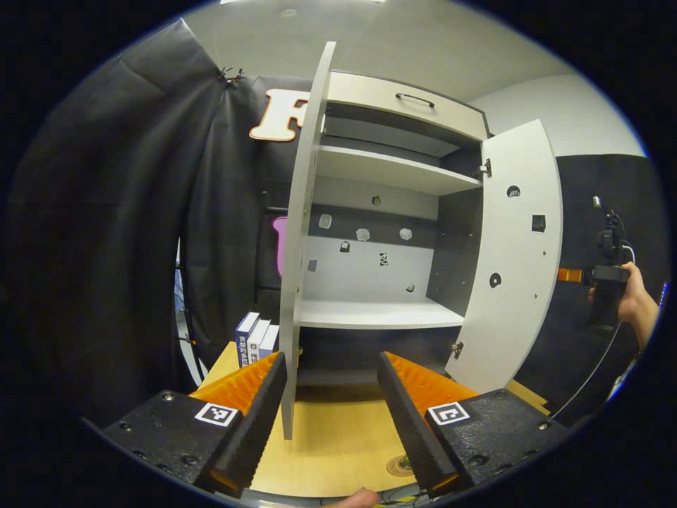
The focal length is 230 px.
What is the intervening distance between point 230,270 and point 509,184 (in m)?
0.924

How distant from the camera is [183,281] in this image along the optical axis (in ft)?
2.231

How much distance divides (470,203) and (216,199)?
2.769 ft

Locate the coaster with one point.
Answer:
[400, 464]

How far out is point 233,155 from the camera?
2.267 feet

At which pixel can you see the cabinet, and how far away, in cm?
(389, 212), 76.6 cm

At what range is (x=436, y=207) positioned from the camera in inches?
31.12

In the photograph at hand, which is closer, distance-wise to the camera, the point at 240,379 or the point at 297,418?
the point at 240,379

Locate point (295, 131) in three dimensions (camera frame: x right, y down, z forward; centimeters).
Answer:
(-15.7, -51.6, 71.3)

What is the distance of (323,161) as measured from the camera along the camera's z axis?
21.98 inches

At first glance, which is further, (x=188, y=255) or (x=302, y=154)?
(x=188, y=255)

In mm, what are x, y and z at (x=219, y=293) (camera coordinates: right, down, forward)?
(-445, 169, 751)

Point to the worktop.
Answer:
[340,444]

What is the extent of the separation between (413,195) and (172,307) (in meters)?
0.979

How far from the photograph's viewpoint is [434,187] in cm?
66.4

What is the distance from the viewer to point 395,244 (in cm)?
77.6

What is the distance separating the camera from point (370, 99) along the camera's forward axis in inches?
17.04

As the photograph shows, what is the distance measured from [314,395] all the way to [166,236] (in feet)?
2.390

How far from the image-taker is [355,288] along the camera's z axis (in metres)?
0.765

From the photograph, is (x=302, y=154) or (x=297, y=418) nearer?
(x=302, y=154)
